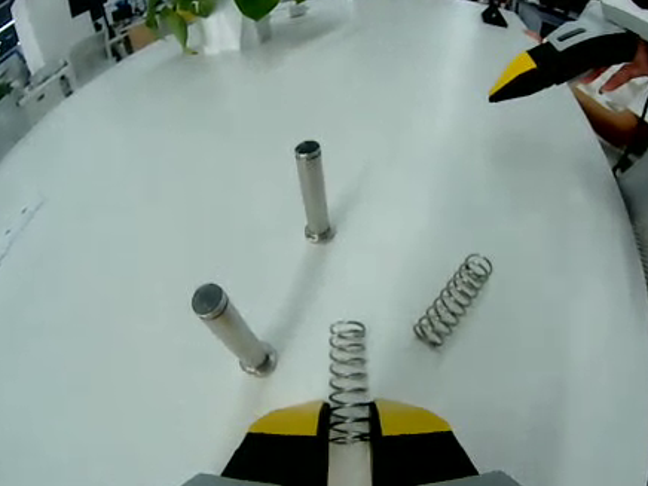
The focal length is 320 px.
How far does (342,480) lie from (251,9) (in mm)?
547

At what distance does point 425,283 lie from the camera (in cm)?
15.3

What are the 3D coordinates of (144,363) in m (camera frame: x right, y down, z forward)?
(-0.095, 0.061, 0.137)

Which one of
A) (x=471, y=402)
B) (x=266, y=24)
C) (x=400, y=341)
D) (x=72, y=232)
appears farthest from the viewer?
(x=266, y=24)

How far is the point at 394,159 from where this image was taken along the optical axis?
21.9cm

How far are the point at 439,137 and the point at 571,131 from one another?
179 mm

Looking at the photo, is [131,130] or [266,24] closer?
[131,130]

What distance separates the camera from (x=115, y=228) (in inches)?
8.13

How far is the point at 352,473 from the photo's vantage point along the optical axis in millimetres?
100

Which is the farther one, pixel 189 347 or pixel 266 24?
pixel 266 24

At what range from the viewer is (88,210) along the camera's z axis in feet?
0.75

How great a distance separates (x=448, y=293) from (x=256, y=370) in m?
0.09

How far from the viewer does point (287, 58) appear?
40.1 cm

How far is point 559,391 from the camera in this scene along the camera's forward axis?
105 millimetres

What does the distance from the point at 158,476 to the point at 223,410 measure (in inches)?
1.96

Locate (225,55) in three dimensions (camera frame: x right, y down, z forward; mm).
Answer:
(-178, -334, 468)

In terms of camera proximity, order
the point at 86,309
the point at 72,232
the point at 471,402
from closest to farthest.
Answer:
the point at 471,402 → the point at 86,309 → the point at 72,232

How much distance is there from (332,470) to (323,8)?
102.8 cm

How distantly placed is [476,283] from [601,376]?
0.09 meters

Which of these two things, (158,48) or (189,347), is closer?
(189,347)

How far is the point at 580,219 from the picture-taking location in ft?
0.56

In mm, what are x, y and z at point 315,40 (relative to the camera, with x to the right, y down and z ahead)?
(-19, -351, 464)

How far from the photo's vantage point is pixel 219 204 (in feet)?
0.68
